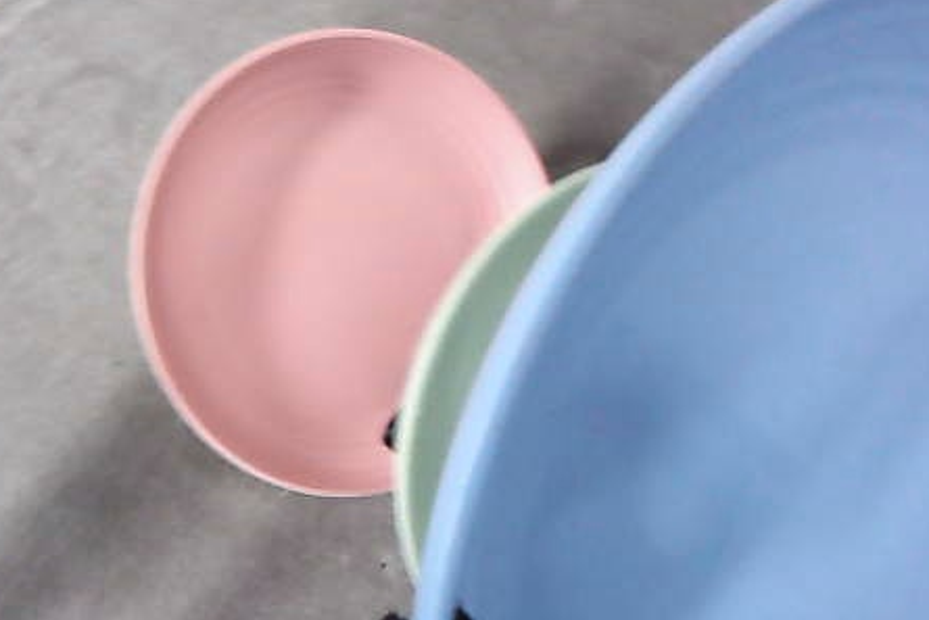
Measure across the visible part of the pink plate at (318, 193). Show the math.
Real size ≈ 18.8 cm
Edge pixels: (209, 440), (417, 42)
Size in pixels = √((417 - 209)² + (440 - 42)²) = 449 px
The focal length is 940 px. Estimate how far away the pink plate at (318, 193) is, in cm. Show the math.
Depth = focal length · real size / size in pixels = 940 · 18.8 / 449 = 39.4 cm
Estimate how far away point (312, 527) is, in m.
0.477
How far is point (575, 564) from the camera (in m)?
0.142
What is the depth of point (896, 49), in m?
0.132
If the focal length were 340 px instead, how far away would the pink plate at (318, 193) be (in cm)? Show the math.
Depth = focal length · real size / size in pixels = 340 · 18.8 / 449 = 14.2 cm
